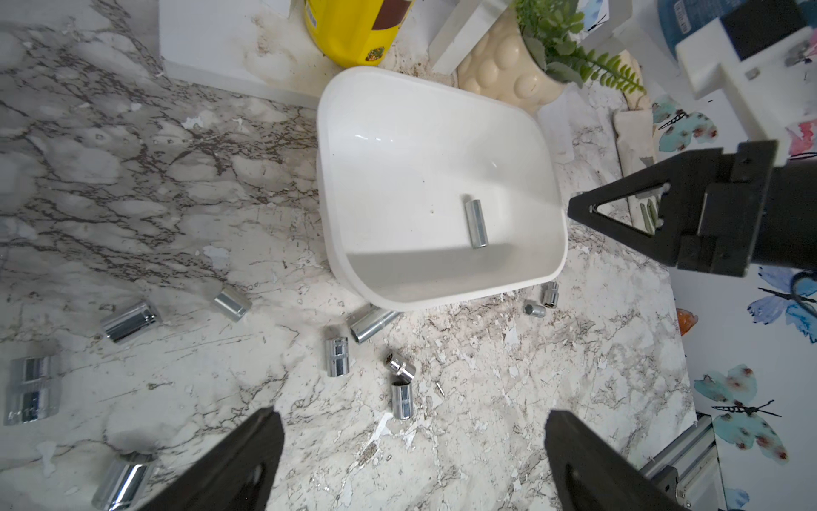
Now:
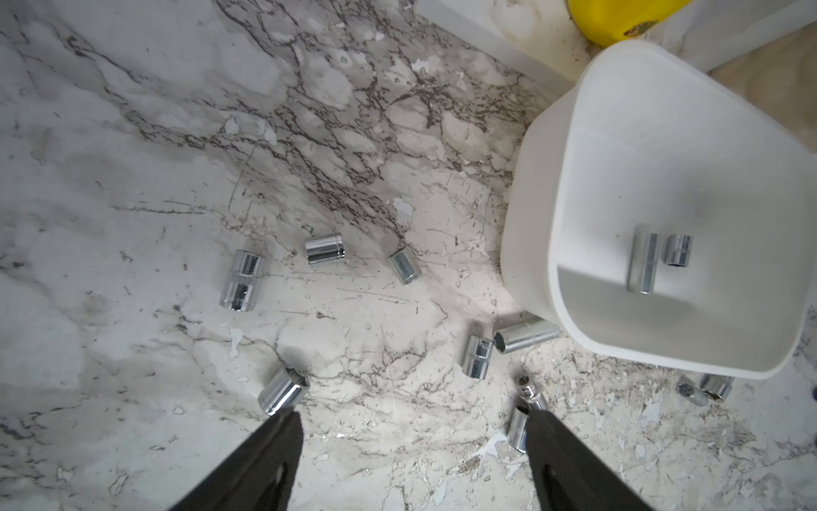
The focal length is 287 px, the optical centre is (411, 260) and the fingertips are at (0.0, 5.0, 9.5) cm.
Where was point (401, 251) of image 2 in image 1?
[220, 294]
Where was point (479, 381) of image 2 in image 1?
[350, 377]
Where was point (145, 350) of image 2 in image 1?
out of view
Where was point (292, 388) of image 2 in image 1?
[133, 470]
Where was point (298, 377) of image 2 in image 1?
[144, 456]
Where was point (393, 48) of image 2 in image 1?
[156, 114]
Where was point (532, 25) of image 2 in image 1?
[289, 67]
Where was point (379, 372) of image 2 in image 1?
[242, 412]
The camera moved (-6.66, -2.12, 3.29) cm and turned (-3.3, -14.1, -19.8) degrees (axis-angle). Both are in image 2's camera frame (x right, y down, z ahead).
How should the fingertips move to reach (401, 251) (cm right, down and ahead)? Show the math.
Match in image 1: (220, 294)
Lens distortion: small
With the camera's turn undone = (220, 294) rotated by (3.3, 14.1, 19.8) degrees = (310, 227)
Parallax in x = 310 − 401 = -91 px
Pixels from centre = 310 − 411 = -101 px
Depth = (focal length × move right − pixels from centre × move ahead) / parallax = (287 × (-6.66) − (-101) × 3.29) / (-91) = (-1911.42 − (-332.29)) / (-91) = -1579.13 / (-91) = 17.4 cm
Right of the camera = (x − centre x) × depth / focal length = (401 − 411) × 17.4 / 287 = -0.6 cm
Down from the camera = (y − centre y) × depth / focal length = (251 − 260) × 17.4 / 287 = -0.5 cm
From the fingertips = (right, down, depth) − fingertips = (-0.6, -0.5, 17.4) − (0.0, 5.0, 9.5) = (-0.6, -5.5, 7.9) cm
Is that point where the fingertips would close? no
